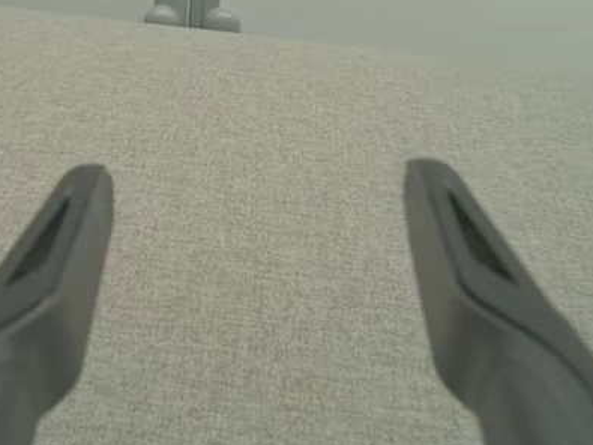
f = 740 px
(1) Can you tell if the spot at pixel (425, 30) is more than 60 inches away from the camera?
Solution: no
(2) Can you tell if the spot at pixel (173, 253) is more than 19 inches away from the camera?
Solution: no
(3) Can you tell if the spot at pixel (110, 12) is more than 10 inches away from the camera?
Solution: yes
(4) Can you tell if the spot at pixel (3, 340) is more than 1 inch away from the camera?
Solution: yes
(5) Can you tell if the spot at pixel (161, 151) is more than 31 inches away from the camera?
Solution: no
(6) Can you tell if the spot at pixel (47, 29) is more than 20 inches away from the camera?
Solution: no
